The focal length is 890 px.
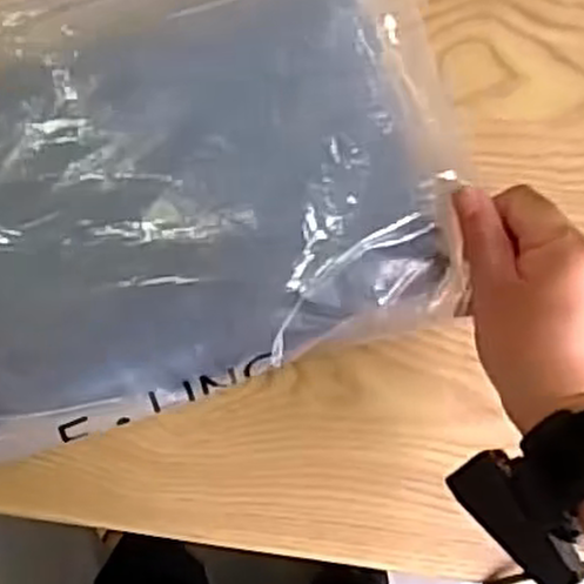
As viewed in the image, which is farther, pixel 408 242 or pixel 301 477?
pixel 301 477

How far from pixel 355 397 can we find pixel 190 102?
192mm

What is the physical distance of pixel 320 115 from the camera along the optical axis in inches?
17.60

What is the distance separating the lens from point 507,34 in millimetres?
525

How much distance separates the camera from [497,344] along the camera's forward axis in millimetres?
437

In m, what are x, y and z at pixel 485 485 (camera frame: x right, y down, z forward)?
(0.090, 0.093, 0.452)

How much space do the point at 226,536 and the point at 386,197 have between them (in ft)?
0.685

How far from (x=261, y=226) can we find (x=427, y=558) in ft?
0.728

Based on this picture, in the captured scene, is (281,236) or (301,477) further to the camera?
(301,477)

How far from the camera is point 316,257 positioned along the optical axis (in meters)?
0.439

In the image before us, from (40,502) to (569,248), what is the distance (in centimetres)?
30.0

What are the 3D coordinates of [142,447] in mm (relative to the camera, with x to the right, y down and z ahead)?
(-84, 86, 493)

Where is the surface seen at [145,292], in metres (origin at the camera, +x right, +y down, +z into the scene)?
(-0.075, 0.000, 0.445)

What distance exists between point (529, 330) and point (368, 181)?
0.102 metres

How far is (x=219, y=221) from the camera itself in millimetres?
440

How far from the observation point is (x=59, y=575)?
1227 mm

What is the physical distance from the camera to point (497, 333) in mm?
437

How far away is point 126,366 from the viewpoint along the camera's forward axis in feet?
1.473

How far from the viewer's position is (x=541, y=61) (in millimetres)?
528

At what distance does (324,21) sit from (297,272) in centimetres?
12.5
